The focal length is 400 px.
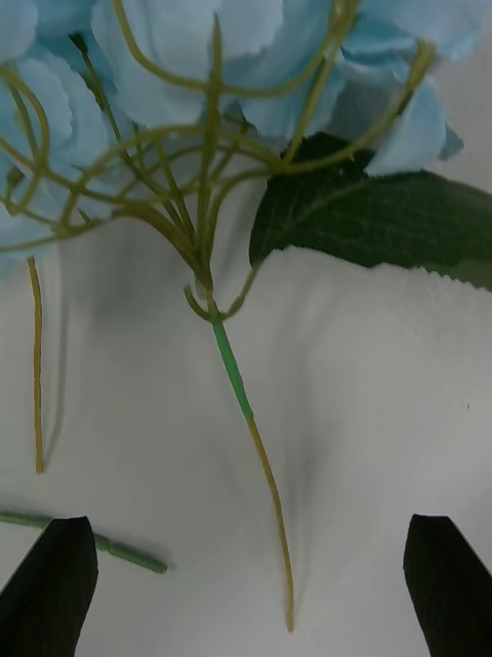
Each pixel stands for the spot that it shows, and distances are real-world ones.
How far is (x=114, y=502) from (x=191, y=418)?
6.7cm

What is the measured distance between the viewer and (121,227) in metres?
0.162

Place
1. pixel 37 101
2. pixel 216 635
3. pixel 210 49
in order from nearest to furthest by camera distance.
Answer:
1. pixel 210 49
2. pixel 37 101
3. pixel 216 635

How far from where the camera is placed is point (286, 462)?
0.557 ft

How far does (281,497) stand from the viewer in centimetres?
17.5

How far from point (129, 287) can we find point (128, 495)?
102 mm

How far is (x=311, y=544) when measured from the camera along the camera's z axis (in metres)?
0.177

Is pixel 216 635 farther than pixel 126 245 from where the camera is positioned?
Yes

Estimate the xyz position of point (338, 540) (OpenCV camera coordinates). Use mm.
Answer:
(42, 91, 173)

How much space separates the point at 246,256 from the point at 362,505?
11.3cm

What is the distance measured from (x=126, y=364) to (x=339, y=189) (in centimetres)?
11.3

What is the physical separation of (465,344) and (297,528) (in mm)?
105

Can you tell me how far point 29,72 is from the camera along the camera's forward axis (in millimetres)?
101

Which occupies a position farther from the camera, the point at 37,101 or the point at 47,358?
the point at 47,358

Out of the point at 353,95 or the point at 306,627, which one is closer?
the point at 353,95

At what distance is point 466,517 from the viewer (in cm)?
15.6

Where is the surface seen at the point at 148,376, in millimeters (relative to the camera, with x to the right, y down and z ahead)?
(-40, 20, 176)

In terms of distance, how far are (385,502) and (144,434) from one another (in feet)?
0.354

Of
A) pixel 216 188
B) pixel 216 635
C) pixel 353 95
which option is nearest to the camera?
pixel 353 95

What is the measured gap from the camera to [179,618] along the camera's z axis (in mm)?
208

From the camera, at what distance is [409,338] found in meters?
0.145

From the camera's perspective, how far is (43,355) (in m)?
0.187

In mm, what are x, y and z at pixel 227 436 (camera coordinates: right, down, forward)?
(-6, 46, 174)
